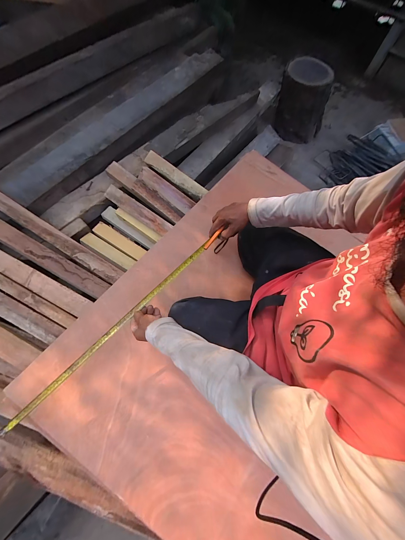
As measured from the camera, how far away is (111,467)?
1.819 feet

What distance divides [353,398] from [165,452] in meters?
0.592

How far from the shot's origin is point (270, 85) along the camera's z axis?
4.415 feet

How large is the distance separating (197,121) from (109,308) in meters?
0.962

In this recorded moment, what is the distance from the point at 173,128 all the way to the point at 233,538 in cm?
141.8

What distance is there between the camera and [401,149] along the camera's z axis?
145.3cm

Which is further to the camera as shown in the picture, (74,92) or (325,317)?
(74,92)

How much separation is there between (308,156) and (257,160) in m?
0.732

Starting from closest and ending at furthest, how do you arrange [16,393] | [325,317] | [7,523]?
[325,317], [16,393], [7,523]

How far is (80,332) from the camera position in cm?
63.8

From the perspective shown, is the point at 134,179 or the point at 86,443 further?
the point at 134,179

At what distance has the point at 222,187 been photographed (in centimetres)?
92.4

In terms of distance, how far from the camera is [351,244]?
2.618 feet

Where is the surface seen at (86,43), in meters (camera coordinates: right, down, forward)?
(-0.518, -1.015, 1.004)

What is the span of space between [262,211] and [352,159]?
1281mm

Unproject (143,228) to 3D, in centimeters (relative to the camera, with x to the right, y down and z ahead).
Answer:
(-23.0, -16.2, 88.0)

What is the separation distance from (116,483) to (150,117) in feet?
4.250

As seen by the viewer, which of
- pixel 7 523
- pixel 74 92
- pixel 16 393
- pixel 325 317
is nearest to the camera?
pixel 325 317

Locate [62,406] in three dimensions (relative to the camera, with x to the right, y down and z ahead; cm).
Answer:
(-35.5, 34.8, 57.0)

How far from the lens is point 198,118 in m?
1.083

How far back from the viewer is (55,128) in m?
1.057

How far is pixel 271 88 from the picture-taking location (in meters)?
1.349

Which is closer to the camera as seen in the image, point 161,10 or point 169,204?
point 169,204
